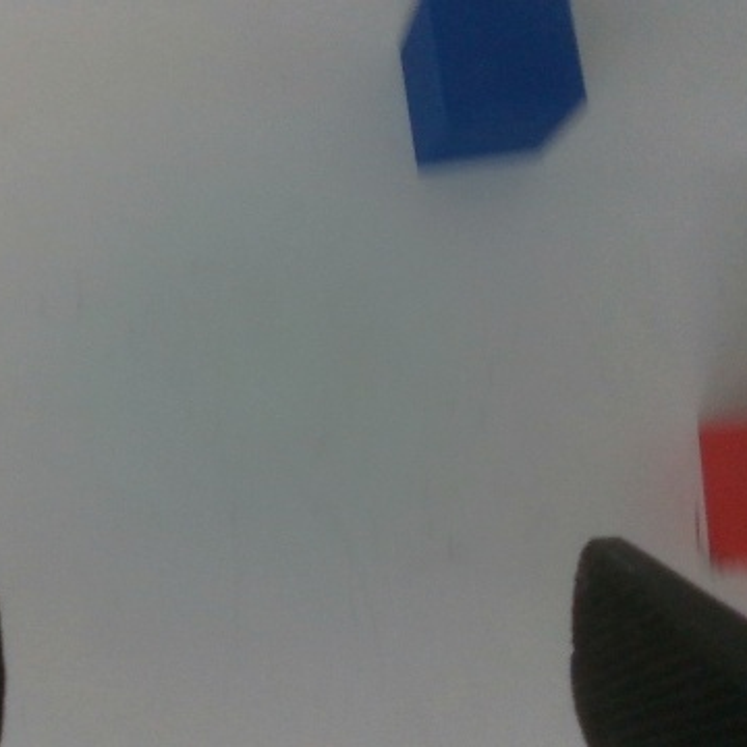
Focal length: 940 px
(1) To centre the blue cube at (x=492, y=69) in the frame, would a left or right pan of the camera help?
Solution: right
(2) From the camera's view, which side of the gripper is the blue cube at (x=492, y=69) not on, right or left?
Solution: left
